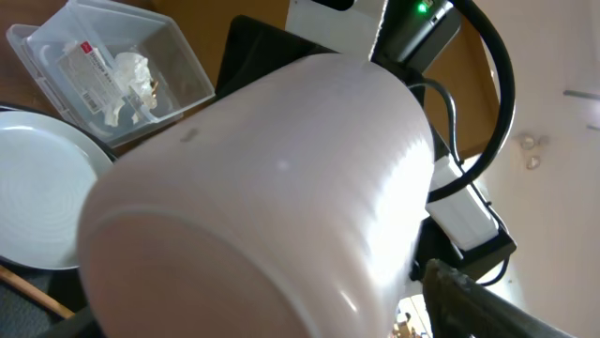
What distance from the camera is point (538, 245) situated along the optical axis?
2.86m

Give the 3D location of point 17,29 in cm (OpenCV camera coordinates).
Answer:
(-37.4, -18.5, 39.9)

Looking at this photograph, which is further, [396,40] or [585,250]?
[585,250]

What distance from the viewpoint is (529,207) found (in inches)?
108.91

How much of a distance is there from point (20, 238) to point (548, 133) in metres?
3.32

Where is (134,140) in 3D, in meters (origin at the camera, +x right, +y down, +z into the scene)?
(-0.287, -0.051, 0.523)

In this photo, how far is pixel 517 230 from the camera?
2.83 meters

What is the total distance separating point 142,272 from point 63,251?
14.60 inches

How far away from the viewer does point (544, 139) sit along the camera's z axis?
258.7 centimetres

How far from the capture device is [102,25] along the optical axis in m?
0.48

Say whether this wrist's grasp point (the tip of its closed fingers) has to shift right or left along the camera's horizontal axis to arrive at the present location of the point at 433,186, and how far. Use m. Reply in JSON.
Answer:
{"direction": "right", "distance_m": 0.137}

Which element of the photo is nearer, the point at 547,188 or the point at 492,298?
the point at 492,298

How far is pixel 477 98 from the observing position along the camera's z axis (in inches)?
36.36

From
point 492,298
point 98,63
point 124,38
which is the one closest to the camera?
point 492,298

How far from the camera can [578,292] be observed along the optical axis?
2972mm

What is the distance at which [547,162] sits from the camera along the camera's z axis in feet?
8.65

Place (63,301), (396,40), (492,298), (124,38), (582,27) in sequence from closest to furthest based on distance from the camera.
1. (492,298)
2. (396,40)
3. (63,301)
4. (124,38)
5. (582,27)

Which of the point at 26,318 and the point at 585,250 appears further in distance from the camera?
the point at 585,250

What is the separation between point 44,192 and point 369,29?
38.8 centimetres

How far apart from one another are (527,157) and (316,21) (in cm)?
318.1

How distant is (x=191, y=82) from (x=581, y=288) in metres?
4.00

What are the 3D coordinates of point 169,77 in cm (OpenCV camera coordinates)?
(-30.4, -21.3, 69.9)

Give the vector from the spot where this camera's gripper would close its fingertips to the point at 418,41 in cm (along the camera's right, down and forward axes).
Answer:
(8.7, -12.7, 12.5)

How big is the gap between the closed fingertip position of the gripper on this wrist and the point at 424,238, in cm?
38.9

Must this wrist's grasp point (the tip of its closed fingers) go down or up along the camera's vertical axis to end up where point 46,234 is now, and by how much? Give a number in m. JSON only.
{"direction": "down", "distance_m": 0.035}

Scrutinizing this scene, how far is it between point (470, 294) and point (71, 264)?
39.1 centimetres

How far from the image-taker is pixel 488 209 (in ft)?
1.17
